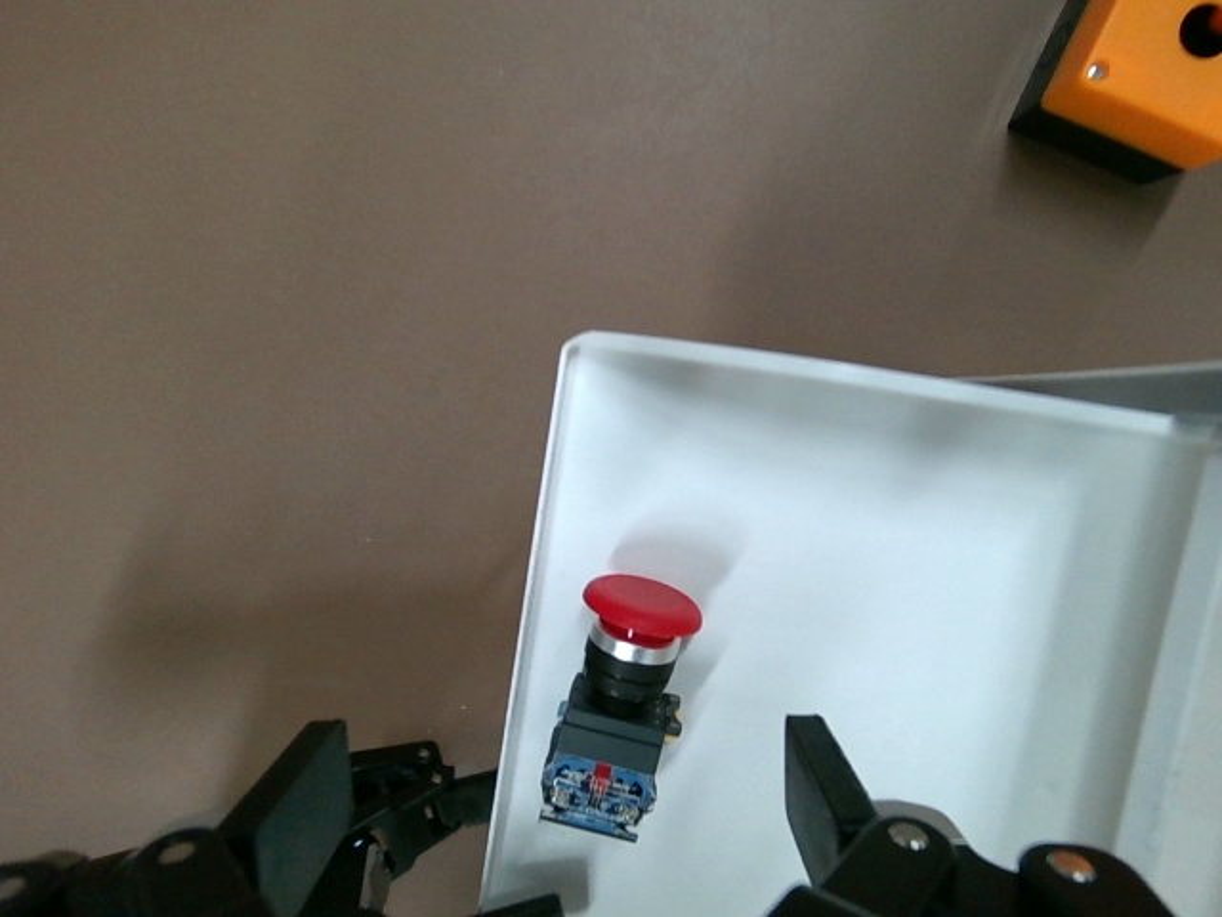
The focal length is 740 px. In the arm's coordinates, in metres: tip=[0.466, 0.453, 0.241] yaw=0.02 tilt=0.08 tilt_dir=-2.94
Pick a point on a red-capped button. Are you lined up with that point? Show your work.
Red-capped button: pixel (646, 612)
Where the gripper would land: (597, 620)
Gap right in the picture ≈ 0.016 m
Gap up in the picture ≈ 0.003 m
Picture right, in the arm's axes = (cos(yaw), sin(yaw)) = (cos(0.02), sin(0.02)) = (1.000, 0.020)
Picture up, in the arm's axes = (-sin(yaw), cos(yaw)) = (-0.020, 1.000)
Move = gap right × picture right + gap up × picture up = 0.016 × (1.000, 0.020) + 0.003 × (-0.020, 1.000) = (0.016, 0.003) m
Target = tip + move = (0.466, 0.453) + (0.016, 0.003) = (0.482, 0.456) m
Length of the move = √(0.016² + 0.003²) = 0.016 m
Lined up (within 0.02 m)? 0.016 < 0.02, so yes
